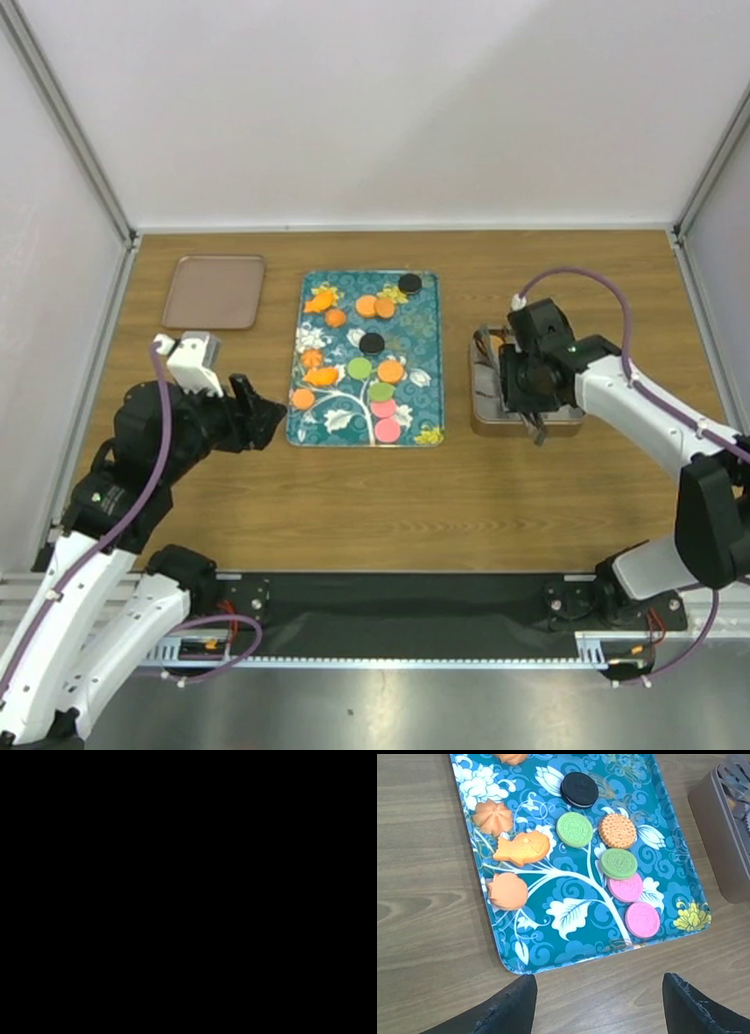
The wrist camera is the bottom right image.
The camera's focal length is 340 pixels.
will need to grip the cookies @ (x=575, y=828), how wide is it
Options: 14 mm | 25 mm | 44 mm | 8 mm

44 mm

Which sits closer to the camera, the bench @ (x=408, y=904) or the cookies @ (x=575, y=828), in this frame?
Options: the bench | the cookies

the bench

